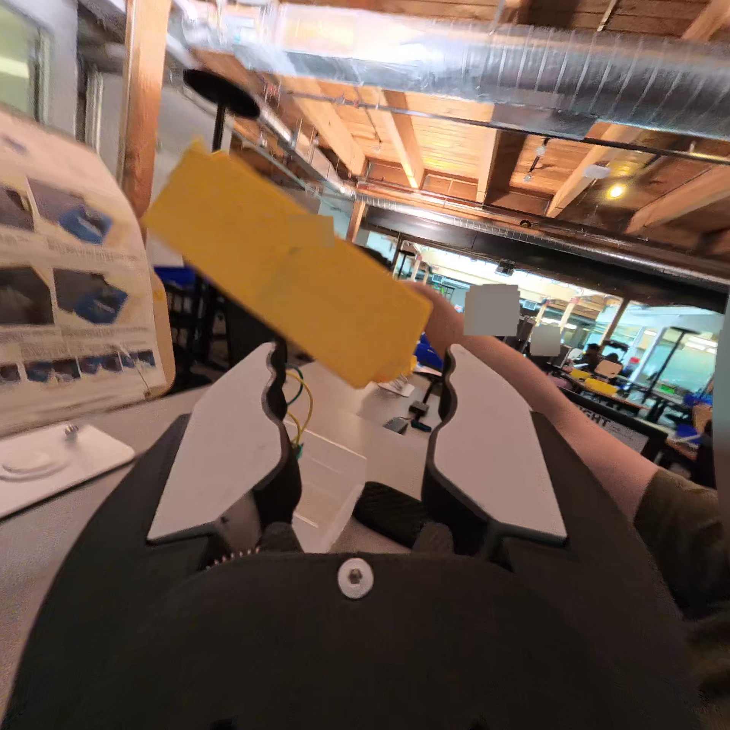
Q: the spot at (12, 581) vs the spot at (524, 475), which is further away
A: the spot at (12, 581)
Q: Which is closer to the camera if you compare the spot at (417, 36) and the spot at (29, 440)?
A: the spot at (29, 440)
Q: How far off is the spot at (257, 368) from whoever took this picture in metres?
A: roughly 0.108 m
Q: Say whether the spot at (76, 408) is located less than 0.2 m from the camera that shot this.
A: no
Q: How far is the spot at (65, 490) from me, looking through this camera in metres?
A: roughly 0.461 m
